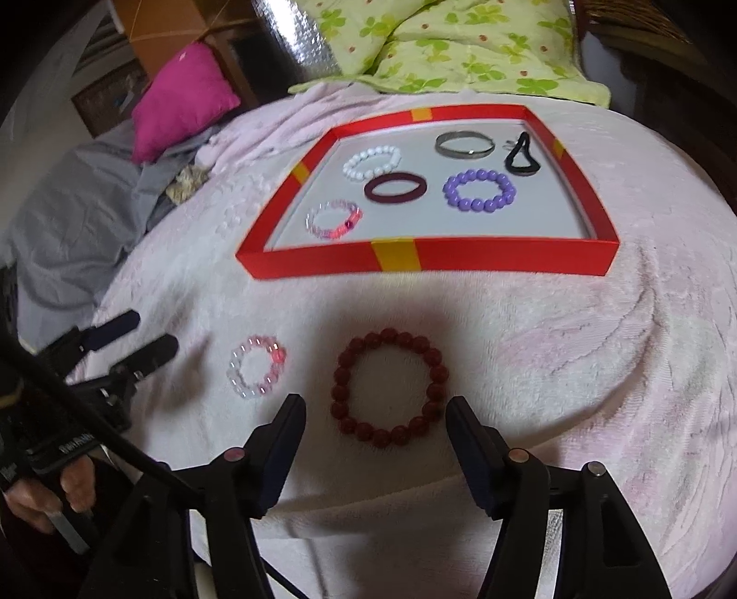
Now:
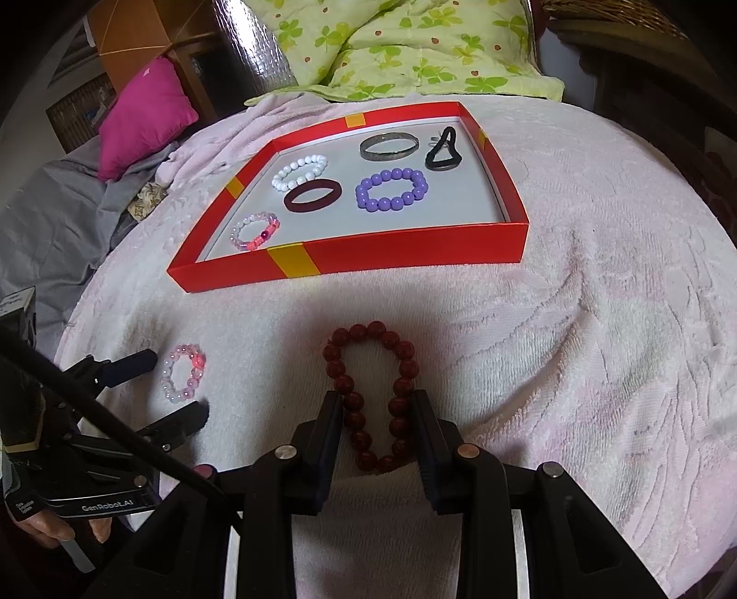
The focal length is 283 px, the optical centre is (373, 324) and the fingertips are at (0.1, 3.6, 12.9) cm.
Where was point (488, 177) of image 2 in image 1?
[567, 188]
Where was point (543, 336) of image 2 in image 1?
[627, 346]
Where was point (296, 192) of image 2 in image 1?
[375, 183]
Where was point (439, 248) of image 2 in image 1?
[543, 256]
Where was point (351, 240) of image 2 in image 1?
[461, 241]
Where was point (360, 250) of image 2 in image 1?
[468, 251]
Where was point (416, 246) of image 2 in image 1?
[524, 252]
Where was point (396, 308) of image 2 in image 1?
[503, 311]
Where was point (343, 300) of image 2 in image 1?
[451, 299]
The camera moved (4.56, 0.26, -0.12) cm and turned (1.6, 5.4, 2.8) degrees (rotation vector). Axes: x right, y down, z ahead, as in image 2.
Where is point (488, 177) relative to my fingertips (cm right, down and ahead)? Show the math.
Same point in image 1: (567, 188)
Lens distortion: too large to triangulate
Estimated depth ~ 19.6 cm
Right of the camera ~ 9.4 cm
Down from the camera ~ -12.1 cm
Offset = (right, down, depth) - fingertips = (9.4, -12.1, 19.6) - (0.1, 3.6, 12.9) = (9.3, -15.7, 6.7) cm
Would closing now pinch that exact spot? no
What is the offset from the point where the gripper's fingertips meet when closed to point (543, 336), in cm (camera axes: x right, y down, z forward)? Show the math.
Same point in image 1: (627, 346)
Lens distortion: too large to triangulate
Estimated depth ~ 12.2 cm
Right of the camera ~ 8.4 cm
Down from the camera ~ 0.6 cm
Offset = (right, down, depth) - fingertips = (8.4, 0.6, 12.2) - (0.1, 3.6, 12.9) = (8.3, -3.0, -0.7) cm
Would closing now pinch that exact spot? no
